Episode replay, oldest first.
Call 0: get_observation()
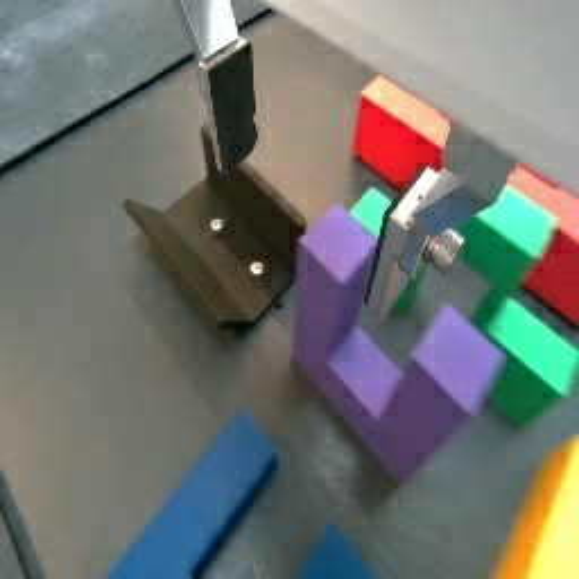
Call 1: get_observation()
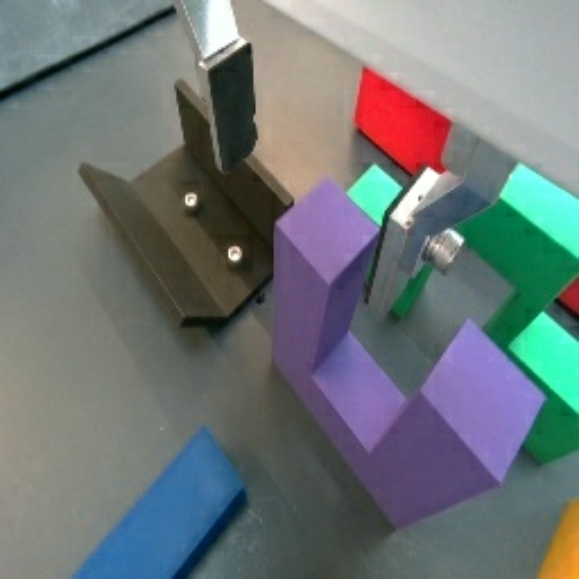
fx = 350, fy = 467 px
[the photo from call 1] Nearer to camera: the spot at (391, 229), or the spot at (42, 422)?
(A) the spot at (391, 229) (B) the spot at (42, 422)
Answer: A
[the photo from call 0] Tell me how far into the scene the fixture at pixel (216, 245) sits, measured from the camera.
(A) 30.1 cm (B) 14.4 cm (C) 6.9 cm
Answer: A
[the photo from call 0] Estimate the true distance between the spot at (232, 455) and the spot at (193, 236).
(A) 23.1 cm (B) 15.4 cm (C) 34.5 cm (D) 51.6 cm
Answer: B
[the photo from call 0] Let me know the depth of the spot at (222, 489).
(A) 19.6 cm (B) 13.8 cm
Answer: A
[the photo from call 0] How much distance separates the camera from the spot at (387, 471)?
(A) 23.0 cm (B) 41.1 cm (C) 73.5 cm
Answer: A
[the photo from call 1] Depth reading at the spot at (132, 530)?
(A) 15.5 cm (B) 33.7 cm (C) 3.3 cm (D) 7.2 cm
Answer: A
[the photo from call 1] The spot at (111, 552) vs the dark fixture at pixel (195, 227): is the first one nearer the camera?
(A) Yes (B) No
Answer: A
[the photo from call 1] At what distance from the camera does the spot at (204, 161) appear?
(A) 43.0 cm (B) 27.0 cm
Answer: B
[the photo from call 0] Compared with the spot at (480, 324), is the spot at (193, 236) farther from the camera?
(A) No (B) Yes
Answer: B
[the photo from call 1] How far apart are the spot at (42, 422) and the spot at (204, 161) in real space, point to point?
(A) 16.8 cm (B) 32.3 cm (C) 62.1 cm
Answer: A
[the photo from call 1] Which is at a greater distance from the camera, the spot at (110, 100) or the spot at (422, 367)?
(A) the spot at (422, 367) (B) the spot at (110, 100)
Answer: B
